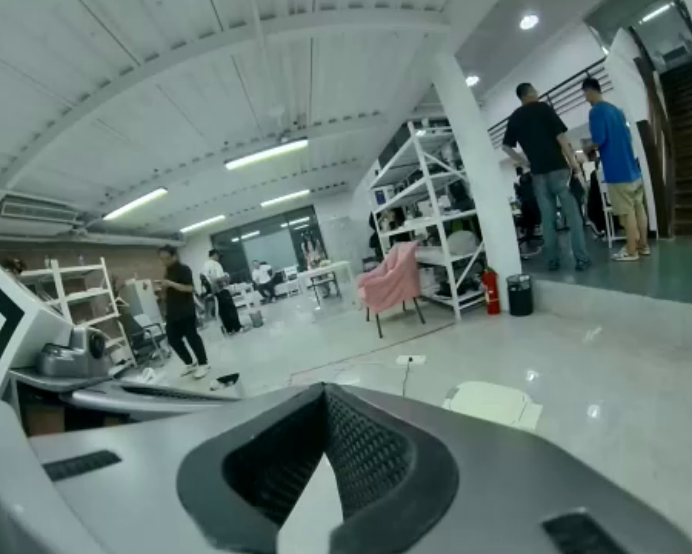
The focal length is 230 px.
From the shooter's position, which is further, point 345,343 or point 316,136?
point 316,136

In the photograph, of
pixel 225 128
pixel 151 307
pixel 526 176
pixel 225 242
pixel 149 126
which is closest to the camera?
pixel 149 126

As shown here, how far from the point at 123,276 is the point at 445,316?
572.8 centimetres

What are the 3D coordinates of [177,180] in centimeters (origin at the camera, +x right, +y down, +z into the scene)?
(-239.5, -138.6, 271.7)

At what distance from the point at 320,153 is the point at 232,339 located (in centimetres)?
362.3

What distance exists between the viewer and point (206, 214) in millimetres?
4594

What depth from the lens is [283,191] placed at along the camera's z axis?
4.850 m

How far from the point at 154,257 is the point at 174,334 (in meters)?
3.832

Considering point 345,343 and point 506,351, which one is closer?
point 506,351

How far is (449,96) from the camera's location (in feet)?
6.021

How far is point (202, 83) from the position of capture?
59.69 inches

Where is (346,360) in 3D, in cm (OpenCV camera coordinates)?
(1.2, 73.1, 196.6)

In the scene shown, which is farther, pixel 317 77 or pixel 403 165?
pixel 403 165

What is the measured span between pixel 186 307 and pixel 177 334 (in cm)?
35.5

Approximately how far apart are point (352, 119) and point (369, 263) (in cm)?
308.7

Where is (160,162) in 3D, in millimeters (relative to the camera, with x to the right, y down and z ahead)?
(-2418, -1519, 2348)

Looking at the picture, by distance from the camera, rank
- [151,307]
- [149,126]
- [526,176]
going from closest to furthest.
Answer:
1. [149,126]
2. [526,176]
3. [151,307]

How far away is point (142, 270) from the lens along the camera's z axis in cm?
413.9

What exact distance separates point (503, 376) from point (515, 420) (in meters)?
0.823

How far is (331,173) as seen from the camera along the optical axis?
16.281 ft

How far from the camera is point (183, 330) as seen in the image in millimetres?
2182

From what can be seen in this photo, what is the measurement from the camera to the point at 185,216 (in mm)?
4488

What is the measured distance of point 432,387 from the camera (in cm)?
132.8
